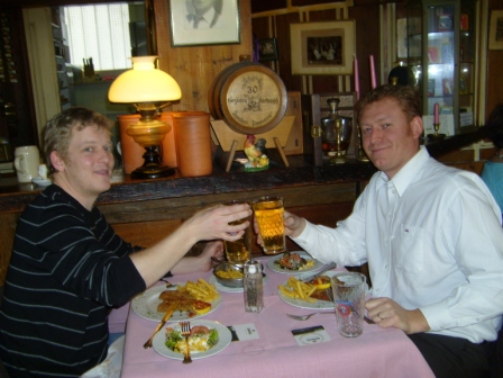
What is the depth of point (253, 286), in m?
1.436
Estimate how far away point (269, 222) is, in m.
1.358
